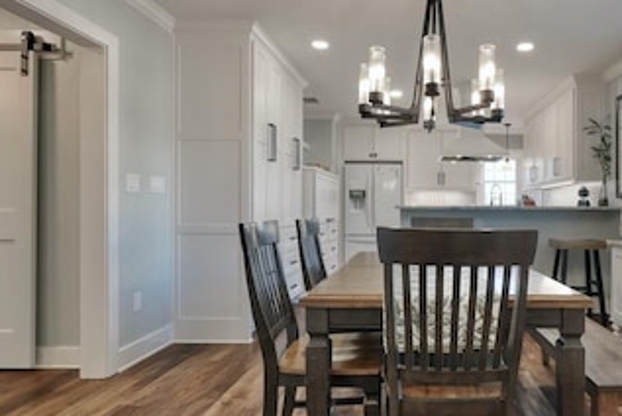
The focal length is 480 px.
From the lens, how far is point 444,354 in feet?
4.71

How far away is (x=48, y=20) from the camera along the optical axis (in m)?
2.94

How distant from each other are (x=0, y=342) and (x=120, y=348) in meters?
0.73

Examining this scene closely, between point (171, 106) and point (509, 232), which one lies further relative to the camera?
point (171, 106)

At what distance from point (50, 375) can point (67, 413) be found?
2.41ft

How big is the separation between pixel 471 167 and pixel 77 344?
5615mm

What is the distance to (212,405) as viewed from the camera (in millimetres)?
2745

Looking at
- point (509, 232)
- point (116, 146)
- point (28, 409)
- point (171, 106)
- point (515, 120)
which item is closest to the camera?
point (509, 232)

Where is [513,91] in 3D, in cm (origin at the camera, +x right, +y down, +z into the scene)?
(242, -139, 536)

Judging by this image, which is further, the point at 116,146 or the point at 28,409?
the point at 116,146

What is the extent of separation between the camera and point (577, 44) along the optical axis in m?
3.75

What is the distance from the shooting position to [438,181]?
7.30 metres

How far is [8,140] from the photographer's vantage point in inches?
140

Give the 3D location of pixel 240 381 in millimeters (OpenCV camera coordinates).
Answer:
(-381, 1058, 3085)

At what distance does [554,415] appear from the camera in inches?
88.7

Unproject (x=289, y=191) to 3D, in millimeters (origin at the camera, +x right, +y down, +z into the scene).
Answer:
(-150, -169, 5138)

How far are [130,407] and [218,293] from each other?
1.30 metres

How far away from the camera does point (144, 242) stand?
374 cm

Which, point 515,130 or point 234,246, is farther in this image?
point 515,130

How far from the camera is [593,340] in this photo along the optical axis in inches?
75.8

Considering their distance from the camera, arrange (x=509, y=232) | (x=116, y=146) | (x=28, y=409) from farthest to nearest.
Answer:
(x=116, y=146) → (x=28, y=409) → (x=509, y=232)

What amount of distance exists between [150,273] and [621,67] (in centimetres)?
442

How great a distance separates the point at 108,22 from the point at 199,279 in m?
1.89
